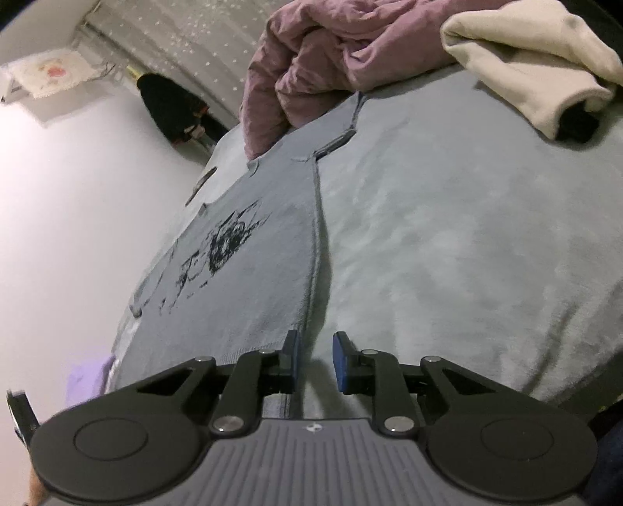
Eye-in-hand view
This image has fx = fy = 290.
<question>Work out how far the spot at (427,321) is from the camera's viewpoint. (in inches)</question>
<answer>The spot at (427,321) sits about 5.7 in away.</answer>
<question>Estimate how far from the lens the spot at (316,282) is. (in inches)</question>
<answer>That's 8.7 in.</answer>
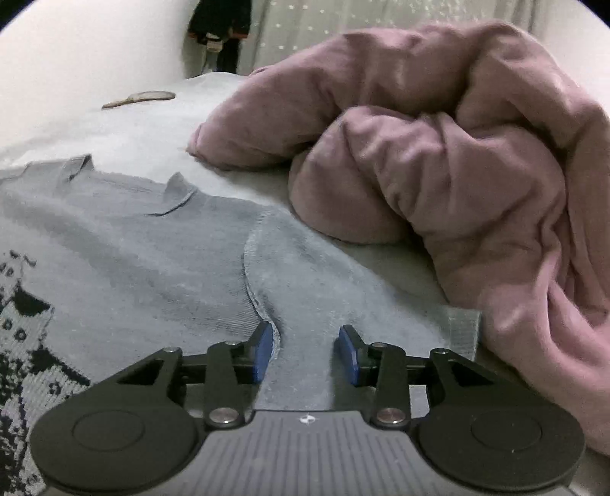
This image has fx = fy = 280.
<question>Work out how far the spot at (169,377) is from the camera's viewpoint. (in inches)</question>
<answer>The spot at (169,377) sits about 2.7 in away.</answer>
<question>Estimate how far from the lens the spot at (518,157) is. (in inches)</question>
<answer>That's 5.1 in.</answer>
